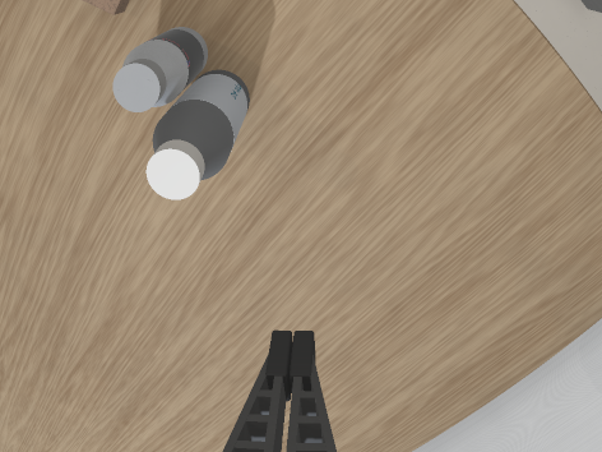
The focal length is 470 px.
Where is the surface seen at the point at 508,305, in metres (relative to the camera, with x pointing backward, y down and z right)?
(-0.471, 0.087, 0.228)

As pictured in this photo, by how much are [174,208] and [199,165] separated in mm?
184

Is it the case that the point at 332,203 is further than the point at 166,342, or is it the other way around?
the point at 166,342

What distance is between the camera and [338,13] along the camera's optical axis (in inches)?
12.71

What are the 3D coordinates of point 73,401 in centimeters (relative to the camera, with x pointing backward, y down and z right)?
(-57.9, 24.5, -33.0)

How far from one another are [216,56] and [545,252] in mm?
366

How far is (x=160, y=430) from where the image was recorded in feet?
1.984

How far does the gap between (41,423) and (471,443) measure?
651 mm

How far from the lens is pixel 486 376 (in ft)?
1.753

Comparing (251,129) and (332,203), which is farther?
(332,203)

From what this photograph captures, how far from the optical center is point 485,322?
1.588 feet

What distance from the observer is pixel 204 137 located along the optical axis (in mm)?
256

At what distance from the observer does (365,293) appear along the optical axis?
0.462 metres

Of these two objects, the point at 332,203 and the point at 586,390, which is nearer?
the point at 332,203

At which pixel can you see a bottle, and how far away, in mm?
[197, 134], 253 mm

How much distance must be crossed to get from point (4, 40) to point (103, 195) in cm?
17.3

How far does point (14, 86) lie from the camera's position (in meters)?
0.349

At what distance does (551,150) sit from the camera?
374mm
